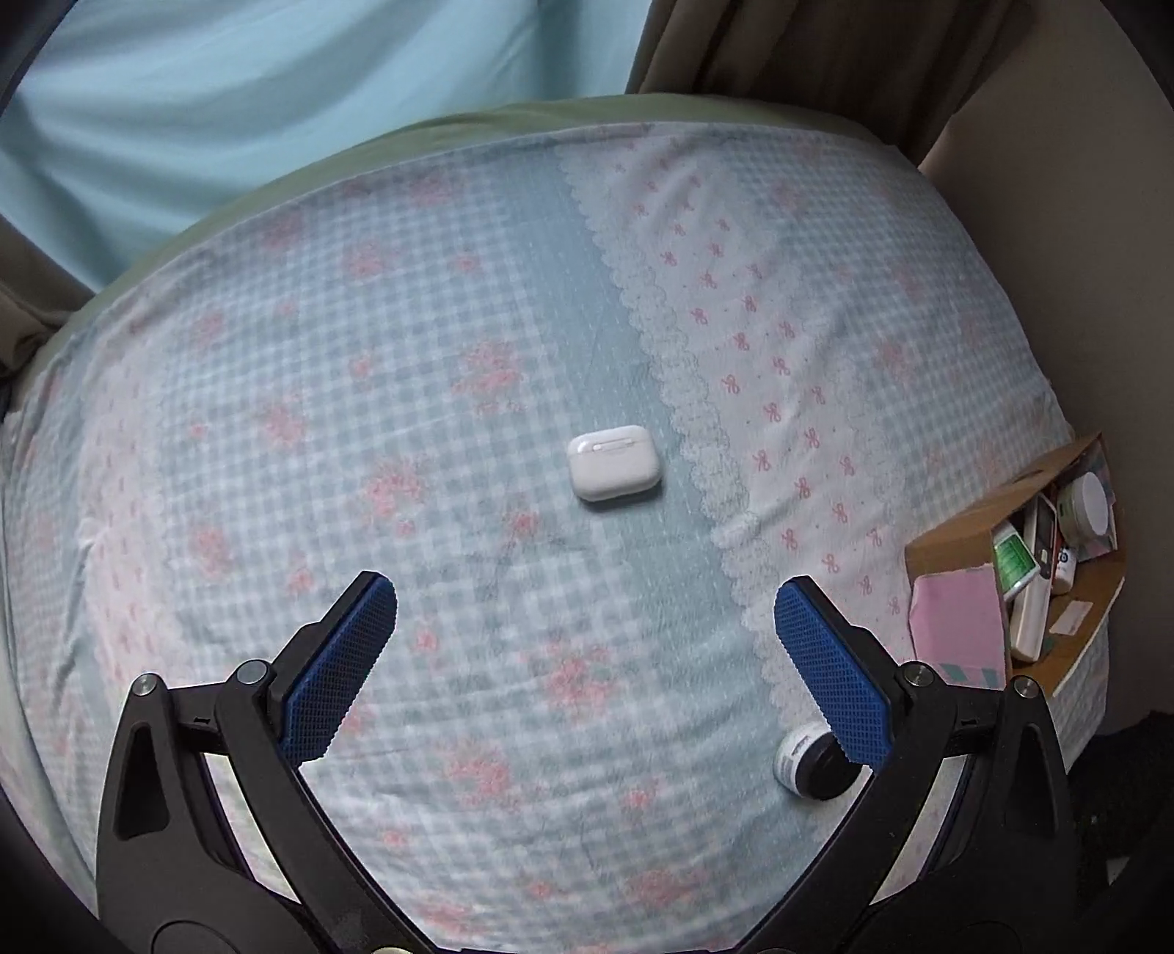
The bed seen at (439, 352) and the white earbud case seen at (613, 461) sit about 15.1 centimetres from each other.
To grasp the white earbud case, the gripper must open about 5.8 centimetres.
The bed has a depth from the camera of 31.7 centimetres.
Measured from the camera, the white earbud case is 28.9 centimetres away.
